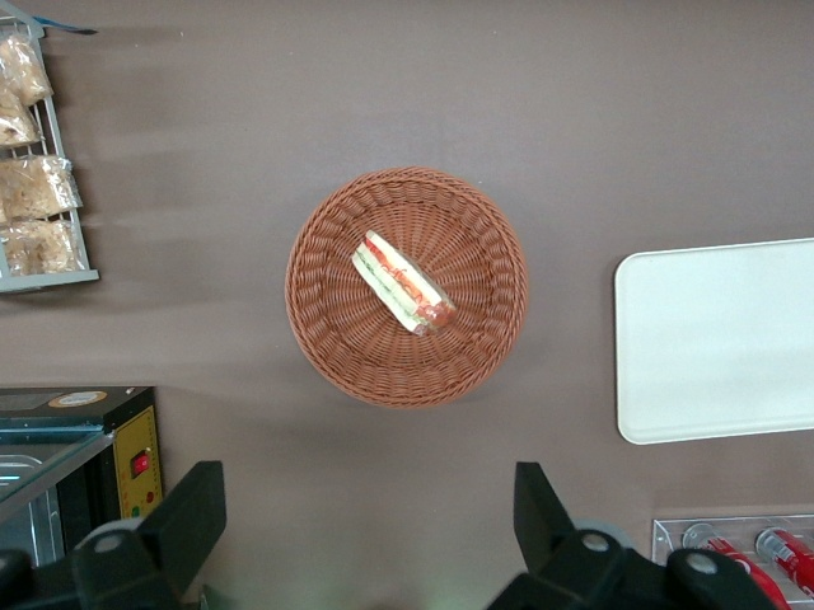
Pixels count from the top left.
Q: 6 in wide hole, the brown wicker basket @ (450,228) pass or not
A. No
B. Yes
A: A.
